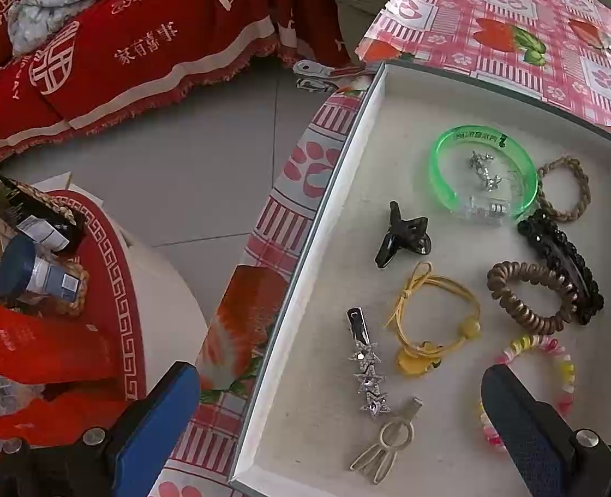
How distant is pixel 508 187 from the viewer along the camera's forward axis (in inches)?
7.72

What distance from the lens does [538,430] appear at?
0.057m

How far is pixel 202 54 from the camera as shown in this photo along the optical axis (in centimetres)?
83.3

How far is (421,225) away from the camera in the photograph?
18.1 centimetres

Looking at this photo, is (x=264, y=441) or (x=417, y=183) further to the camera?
(x=417, y=183)

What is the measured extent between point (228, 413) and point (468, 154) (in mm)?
228

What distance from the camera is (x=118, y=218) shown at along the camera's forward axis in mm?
957

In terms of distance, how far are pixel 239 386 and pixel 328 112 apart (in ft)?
0.673

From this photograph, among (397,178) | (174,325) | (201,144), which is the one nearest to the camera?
(397,178)

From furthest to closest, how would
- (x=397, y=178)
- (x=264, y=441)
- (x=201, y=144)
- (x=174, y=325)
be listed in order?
(x=201, y=144), (x=174, y=325), (x=397, y=178), (x=264, y=441)

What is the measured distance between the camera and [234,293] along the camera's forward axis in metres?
0.188

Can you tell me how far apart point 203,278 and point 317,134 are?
0.671 m

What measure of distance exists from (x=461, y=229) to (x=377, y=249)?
5.5cm

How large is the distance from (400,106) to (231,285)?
180 mm

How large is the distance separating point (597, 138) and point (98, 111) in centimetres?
130.6

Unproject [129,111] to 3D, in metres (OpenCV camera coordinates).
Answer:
(-0.617, -0.477, 0.986)

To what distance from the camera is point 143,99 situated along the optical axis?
95.3cm

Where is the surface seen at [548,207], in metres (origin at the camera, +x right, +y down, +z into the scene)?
(0.160, -0.030, 0.181)

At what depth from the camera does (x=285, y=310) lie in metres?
0.164

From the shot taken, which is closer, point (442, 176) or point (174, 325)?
point (442, 176)

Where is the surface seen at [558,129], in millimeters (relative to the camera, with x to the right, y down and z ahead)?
(190, -96, 192)

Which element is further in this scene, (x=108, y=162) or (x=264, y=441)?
(x=108, y=162)

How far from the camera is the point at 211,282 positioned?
827 mm
